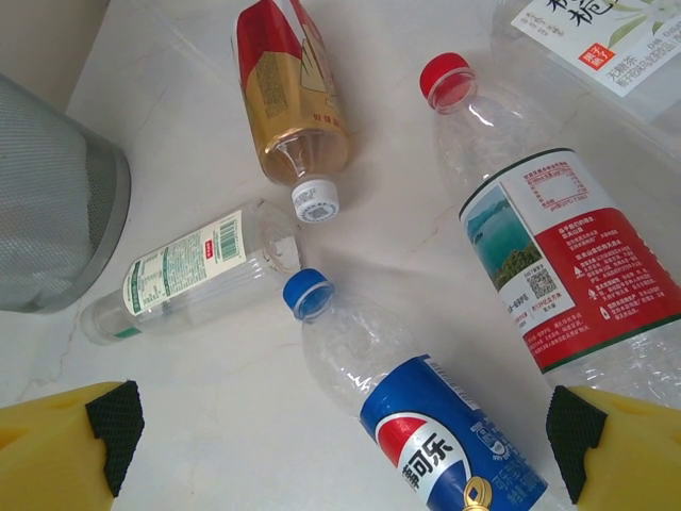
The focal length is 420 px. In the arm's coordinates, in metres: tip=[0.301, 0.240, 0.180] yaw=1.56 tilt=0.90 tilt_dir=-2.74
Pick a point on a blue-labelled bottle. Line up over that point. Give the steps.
Blue-labelled bottle: pixel (442, 442)
Where the gripper would land: (454, 403)
Error right in the picture: about -0.005 m
Error up in the picture: about -0.016 m
Picture right, in the arm's axes = (cos(yaw), sin(yaw)) = (cos(1.56), sin(1.56)) = (0.011, 1.000)
Picture up, in the arm's axes = (-sin(yaw), cos(yaw)) = (-1.000, 0.011)
Move = error right * picture right + error up * picture up = -0.005 * (0.011, 1.000) + (-0.016) * (-1.000, 0.011) = (0.016, -0.005) m
Target = tip + move = (0.301, 0.240) + (0.016, -0.005) = (0.317, 0.235) m
Length of the move = sqrt(0.016^2 + (-0.005)^2) = 0.017 m
Lined up before the move (within 0.02 m)? 0.017 < 0.02, so yes
